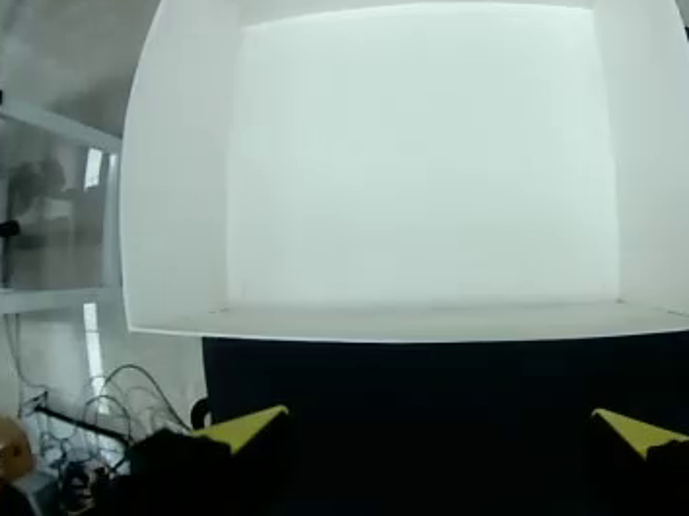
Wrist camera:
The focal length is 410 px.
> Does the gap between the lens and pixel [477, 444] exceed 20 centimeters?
Yes.
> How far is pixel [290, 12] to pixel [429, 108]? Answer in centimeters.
Around 18.5 centimeters.
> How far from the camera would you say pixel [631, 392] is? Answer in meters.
Around 0.298 meters.
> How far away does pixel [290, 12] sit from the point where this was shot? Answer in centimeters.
Around 37.3 centimeters.
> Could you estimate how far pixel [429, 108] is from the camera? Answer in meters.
Around 0.344 meters.
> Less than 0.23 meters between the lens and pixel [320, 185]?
No.
